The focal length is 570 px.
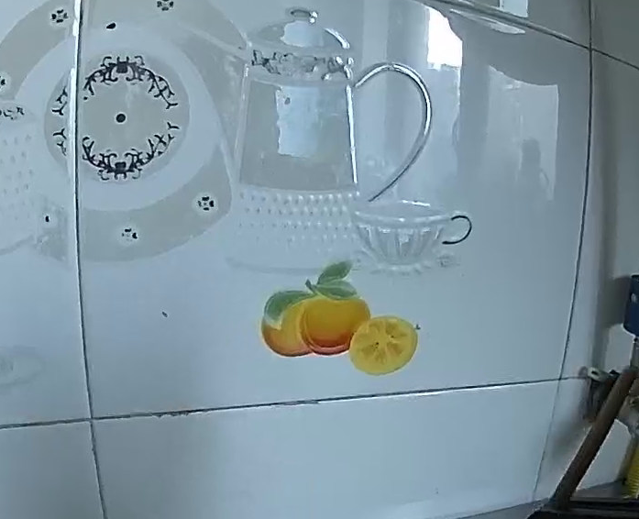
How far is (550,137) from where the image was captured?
1.184ft

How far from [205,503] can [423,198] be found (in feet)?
0.753

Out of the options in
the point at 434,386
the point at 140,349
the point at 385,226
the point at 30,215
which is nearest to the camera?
the point at 30,215

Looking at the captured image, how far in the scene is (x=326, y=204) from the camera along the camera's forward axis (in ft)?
1.039

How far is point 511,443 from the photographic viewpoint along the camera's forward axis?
0.393 metres

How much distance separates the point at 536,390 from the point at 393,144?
0.211 metres

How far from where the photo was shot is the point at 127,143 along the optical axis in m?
0.276

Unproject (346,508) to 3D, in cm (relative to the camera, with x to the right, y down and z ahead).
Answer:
(1.9, 16.6, 35.3)

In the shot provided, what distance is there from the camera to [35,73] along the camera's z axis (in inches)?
9.99

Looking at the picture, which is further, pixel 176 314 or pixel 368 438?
pixel 368 438

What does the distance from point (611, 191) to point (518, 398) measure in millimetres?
173

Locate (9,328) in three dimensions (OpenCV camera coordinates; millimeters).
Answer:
(-164, 30, 267)

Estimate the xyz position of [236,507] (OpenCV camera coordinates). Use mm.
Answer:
(-53, 154, 327)

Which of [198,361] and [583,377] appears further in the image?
[583,377]

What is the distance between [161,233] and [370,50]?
6.14 inches

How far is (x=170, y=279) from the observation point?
0.294m

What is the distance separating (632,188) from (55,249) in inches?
15.79

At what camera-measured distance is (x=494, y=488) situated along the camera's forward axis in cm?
39.5

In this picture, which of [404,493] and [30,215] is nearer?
[30,215]

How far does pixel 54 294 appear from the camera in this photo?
273mm

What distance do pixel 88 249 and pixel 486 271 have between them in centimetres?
24.2

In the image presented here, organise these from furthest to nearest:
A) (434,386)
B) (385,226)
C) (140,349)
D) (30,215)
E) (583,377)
(583,377), (434,386), (385,226), (140,349), (30,215)

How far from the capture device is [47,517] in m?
0.286
